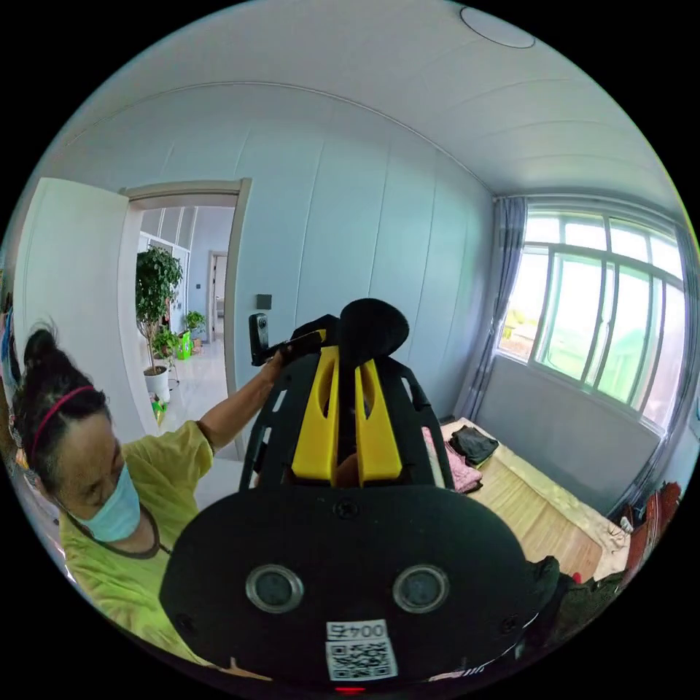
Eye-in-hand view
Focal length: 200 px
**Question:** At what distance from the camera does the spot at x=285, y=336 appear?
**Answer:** 125.0 centimetres.

